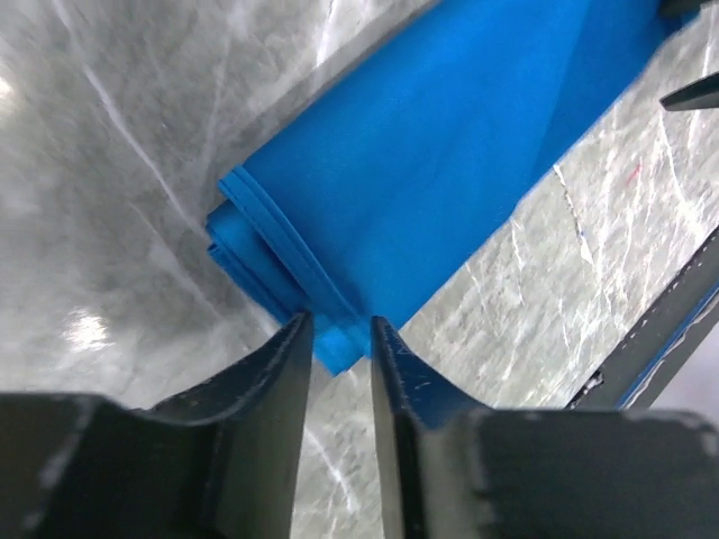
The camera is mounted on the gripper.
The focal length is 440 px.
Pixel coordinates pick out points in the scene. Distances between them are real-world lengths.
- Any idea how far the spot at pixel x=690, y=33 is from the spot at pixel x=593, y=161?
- 84 millimeters
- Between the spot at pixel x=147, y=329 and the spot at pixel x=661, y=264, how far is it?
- 334 millimeters
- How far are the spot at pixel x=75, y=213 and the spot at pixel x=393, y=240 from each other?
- 99 millimeters
